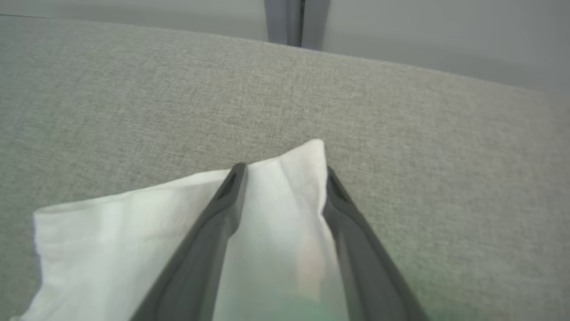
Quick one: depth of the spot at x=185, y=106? About 0.112 meters from the camera.
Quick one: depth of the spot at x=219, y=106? About 0.112 meters from the camera.
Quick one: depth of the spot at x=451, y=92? About 0.123 meters from the camera.
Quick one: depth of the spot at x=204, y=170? About 0.099 meters from the camera.
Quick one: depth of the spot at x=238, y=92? About 0.117 meters from the camera.
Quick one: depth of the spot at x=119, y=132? About 0.106 meters from the camera.
